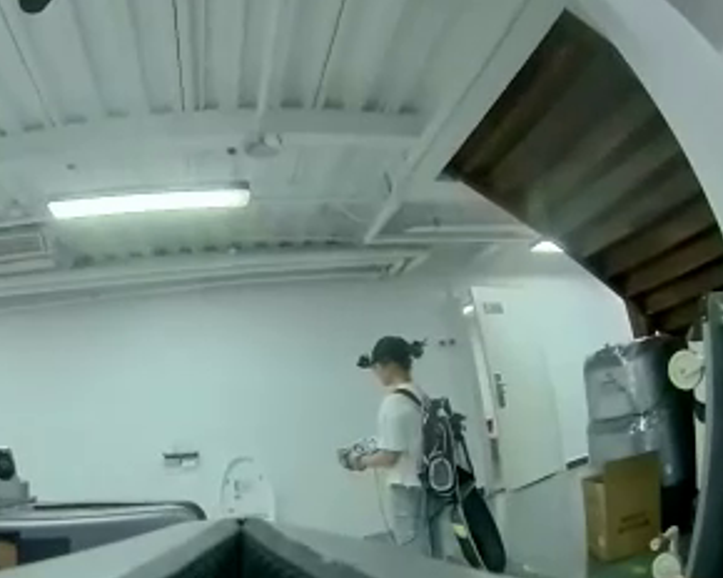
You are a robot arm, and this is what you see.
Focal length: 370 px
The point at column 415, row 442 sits 5.6 feet from the camera.
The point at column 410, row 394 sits 5.9 feet from the camera.
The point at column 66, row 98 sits 4.8 feet from the camera.
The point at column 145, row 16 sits 4.3 feet from the camera.
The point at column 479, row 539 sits 5.3 feet from the camera.
